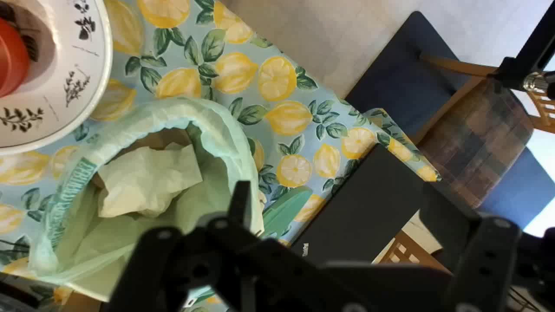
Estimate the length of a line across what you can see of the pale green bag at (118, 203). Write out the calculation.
Physical size ≈ 28.8 cm
Endpoints: (29, 264), (238, 123)
Apparent size = √((238 - 29)² + (264 - 123)²) = 252 px
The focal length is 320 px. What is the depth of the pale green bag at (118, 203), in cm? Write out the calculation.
Depth = focal length × physical size / apparent size = 320 × 28.8 / 252 = 36.6 cm
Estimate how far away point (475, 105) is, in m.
1.134
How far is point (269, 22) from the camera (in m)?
1.286
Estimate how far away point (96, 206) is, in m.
0.464
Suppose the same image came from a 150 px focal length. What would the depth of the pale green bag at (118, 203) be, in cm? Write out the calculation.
Depth = focal length × physical size / apparent size = 150 × 28.8 / 252 = 17.1 cm
